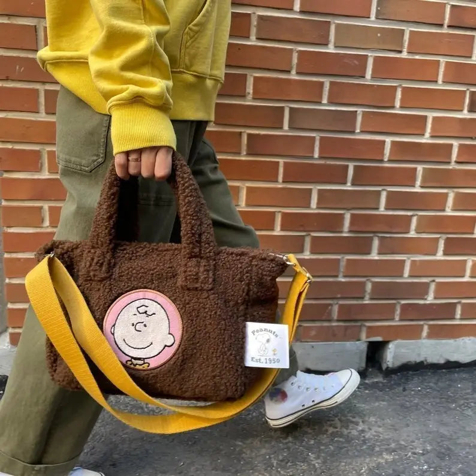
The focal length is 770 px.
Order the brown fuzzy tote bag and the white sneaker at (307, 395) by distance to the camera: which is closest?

Of the two, the brown fuzzy tote bag and the white sneaker at (307, 395), the one nearest the camera is the brown fuzzy tote bag.

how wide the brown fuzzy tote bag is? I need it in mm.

The breadth of the brown fuzzy tote bag is about 369 mm.

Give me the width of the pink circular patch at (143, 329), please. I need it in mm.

The estimated width of the pink circular patch at (143, 329) is 104 mm.

